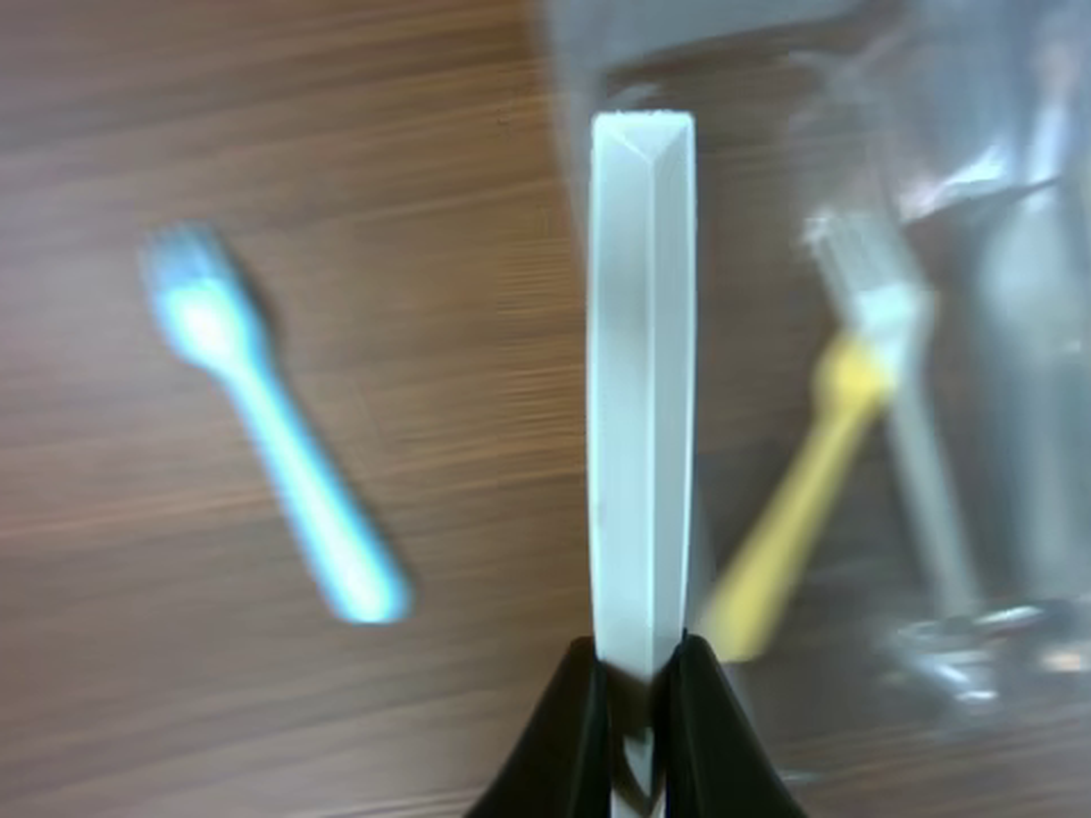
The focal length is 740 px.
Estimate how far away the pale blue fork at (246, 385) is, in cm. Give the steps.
Physical size ≈ 16.0 cm
Endpoints: (160, 232), (380, 622)
Size in the image = √((380 − 160)² + (622 − 232)²) = 448 px
Distance from the camera = focal length × physical size ÷ size in the image = 740 × 16.0 ÷ 448 = 26.4 cm
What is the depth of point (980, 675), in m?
0.31
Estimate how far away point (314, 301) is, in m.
0.27
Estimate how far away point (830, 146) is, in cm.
28.0
